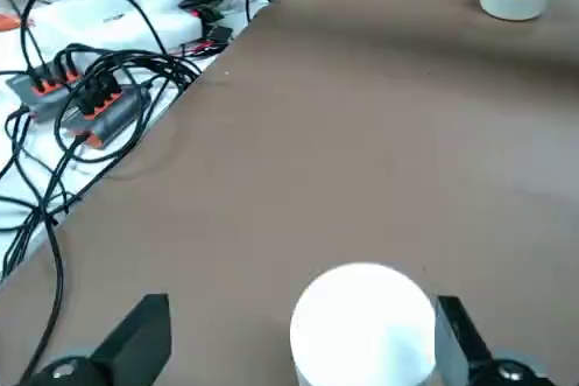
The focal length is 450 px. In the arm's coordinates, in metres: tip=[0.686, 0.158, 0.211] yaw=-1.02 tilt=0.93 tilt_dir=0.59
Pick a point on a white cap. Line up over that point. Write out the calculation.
White cap: at (362, 336)
Going straight down, the gripper lands at: (312, 337)
Gap right in the picture ~ 0.020 m
Gap up in the picture ~ 0.000 m
Picture right, in the arm's axes = (cos(yaw), sin(yaw)) = (cos(-1.02), sin(-1.02)) = (0.523, -0.852)
Picture up, in the arm's axes = (-sin(yaw), cos(yaw)) = (0.852, 0.523)
Move = gap right * picture right + gap up * picture up = 0.020 * (0.523, -0.852) + 0.000 * (0.852, 0.523) = (0.010, -0.017) m
Goal = tip + move = (0.686, 0.158) + (0.010, -0.017) = (0.696, 0.141) m
Length of the move = sqrt(0.010**2 + (-0.017)**2) = 0.01972 m
Already lined up (within 0.02 m)? 0.01972 < 0.02, so yes
